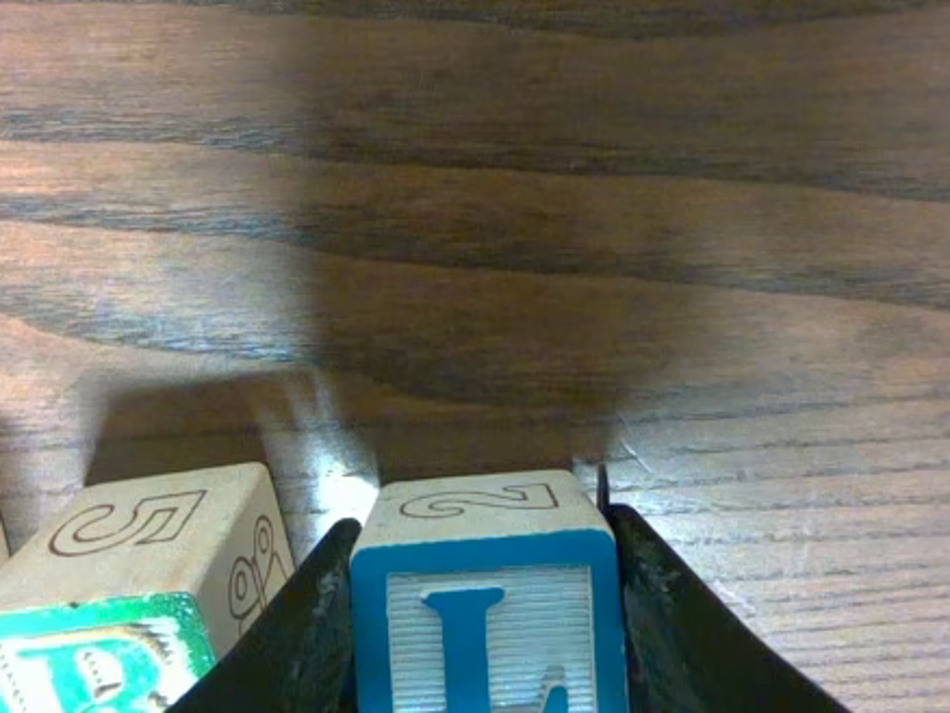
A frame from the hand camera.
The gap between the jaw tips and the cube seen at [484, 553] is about 16 millimetres.
